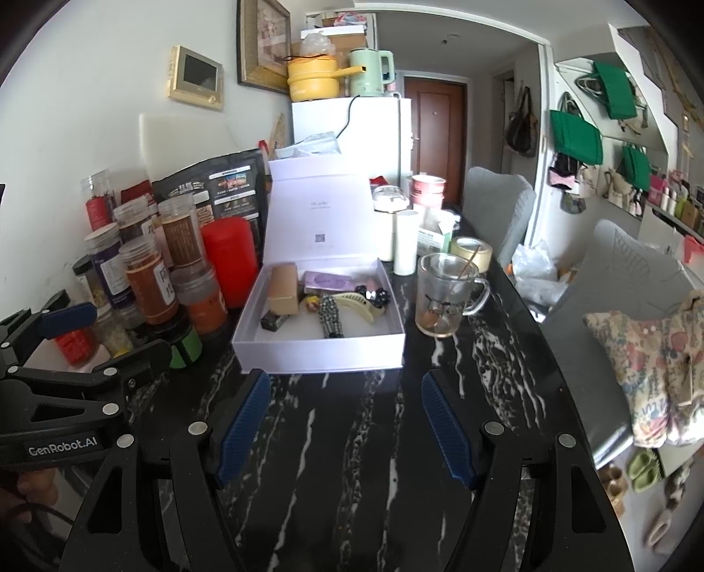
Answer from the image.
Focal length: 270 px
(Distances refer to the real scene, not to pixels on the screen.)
### Let me check the distance from the spot at pixel 525,464 to the spot at pixel 440,90.
I get 4257 mm.

### Roughly how much farther back than the spot at pixel 525,464 is the spot at pixel 567,368?
That's about 366 mm.

### Give the depth of the spot at pixel 357,133 relative to the camera.
Close to 986 mm.

### Can you see whether the spot at pixel 225,320 or the spot at pixel 440,90 is farther from the camera?
The spot at pixel 440,90, I'd say.

